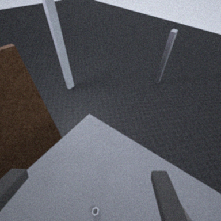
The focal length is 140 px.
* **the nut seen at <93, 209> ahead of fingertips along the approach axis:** 0.12 meters
